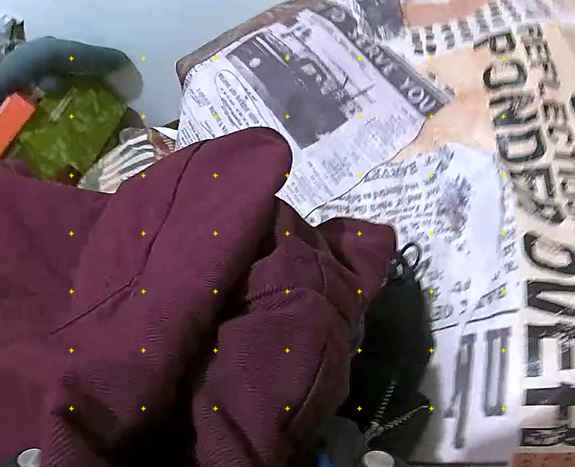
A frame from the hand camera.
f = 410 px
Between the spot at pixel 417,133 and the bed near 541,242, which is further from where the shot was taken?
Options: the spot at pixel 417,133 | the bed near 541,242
the spot at pixel 417,133
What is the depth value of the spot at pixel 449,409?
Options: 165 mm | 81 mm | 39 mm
165 mm
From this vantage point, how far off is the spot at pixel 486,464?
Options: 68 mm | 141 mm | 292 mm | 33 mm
141 mm
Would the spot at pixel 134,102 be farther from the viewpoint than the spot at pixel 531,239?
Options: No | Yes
Yes
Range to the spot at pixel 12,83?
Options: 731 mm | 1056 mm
1056 mm
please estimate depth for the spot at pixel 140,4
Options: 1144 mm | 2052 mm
1144 mm
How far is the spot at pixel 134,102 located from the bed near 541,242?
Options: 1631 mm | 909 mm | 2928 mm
1631 mm
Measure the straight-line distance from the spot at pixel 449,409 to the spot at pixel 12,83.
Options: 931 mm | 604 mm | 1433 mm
1433 mm
